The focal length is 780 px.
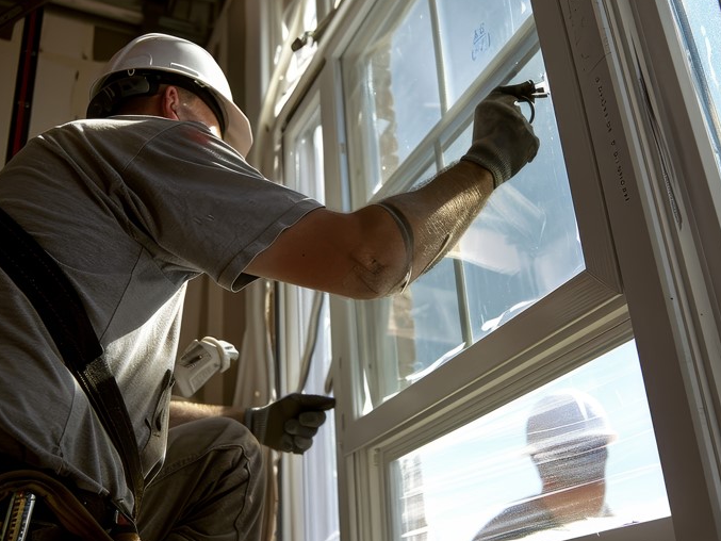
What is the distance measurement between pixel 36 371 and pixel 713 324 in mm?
834

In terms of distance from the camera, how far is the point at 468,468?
4.40ft

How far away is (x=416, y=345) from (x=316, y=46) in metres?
1.04

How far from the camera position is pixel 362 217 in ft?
3.73

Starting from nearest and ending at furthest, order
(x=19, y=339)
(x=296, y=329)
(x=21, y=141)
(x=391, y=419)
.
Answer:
(x=19, y=339), (x=391, y=419), (x=296, y=329), (x=21, y=141)

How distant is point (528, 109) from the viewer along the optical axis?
1.28 metres

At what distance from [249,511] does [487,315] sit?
2.53 ft

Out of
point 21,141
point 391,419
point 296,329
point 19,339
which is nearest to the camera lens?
point 19,339

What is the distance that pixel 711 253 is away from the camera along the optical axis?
0.86m

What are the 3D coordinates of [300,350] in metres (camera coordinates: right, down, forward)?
(-0.18, 0.24, 2.30)

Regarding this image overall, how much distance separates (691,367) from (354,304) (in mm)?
1063

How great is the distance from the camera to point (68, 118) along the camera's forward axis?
314cm

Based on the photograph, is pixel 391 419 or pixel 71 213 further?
pixel 391 419

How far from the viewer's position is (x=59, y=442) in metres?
1.02

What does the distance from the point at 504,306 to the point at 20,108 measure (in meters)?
2.50

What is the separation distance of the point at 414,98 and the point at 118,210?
785mm

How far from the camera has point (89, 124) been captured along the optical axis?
1.27 metres

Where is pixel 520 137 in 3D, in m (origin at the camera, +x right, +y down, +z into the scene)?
(0.24, -0.20, 1.18)

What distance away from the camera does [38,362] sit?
3.40 feet

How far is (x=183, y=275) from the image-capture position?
1294mm

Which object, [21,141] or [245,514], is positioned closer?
[245,514]

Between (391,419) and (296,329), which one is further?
(296,329)

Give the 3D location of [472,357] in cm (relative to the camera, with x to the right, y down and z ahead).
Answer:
(18, 14, 124)
